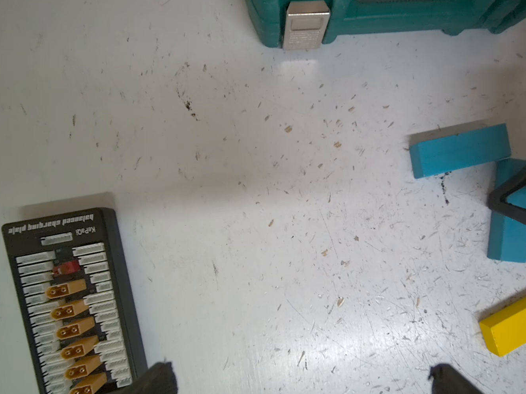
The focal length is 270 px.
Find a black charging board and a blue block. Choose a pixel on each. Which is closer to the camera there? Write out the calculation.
Black charging board: pixel (55, 247), depth ~ 19.3 cm
Blue block: pixel (476, 147), depth ~ 23.9 cm
Comparison: 19.3 < 23.9
Answer: black charging board
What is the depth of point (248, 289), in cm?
23.1
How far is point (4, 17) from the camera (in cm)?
20.1
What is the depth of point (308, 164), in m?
0.235
